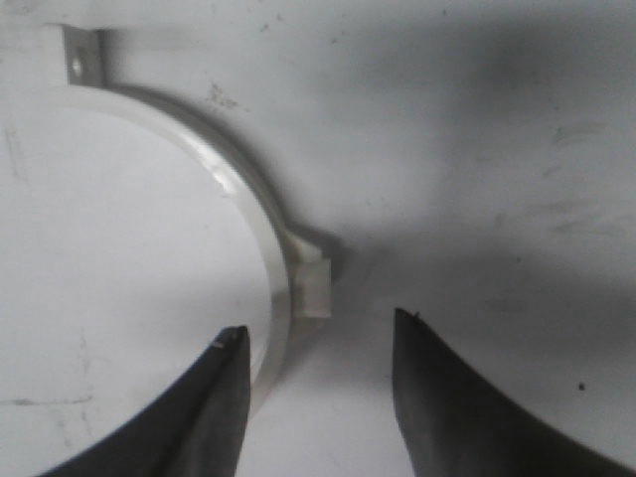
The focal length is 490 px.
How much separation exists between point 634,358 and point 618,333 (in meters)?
0.01

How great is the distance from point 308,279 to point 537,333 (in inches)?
3.12

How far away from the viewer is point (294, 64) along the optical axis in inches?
5.70

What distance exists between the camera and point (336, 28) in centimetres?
14.3

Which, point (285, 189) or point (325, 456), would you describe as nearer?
point (285, 189)

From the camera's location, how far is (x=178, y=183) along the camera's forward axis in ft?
0.50

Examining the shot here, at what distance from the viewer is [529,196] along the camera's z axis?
0.15m

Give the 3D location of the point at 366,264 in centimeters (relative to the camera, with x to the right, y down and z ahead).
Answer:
(1.7, 1.2, 15.8)

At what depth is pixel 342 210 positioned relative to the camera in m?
0.15

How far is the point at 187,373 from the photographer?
0.299ft

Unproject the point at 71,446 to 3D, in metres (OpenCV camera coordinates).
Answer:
(-0.087, 0.078, 0.176)

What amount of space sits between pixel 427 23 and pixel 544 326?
103 millimetres

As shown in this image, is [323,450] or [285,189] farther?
[323,450]

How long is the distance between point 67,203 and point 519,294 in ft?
0.48

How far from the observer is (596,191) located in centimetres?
15.2

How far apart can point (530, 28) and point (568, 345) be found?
0.331 ft

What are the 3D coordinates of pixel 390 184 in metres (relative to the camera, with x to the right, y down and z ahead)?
(0.023, -0.013, 0.152)

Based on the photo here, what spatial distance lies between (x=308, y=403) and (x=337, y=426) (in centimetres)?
1.3

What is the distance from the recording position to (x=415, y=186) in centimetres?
15.2

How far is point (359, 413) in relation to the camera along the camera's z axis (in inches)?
6.70
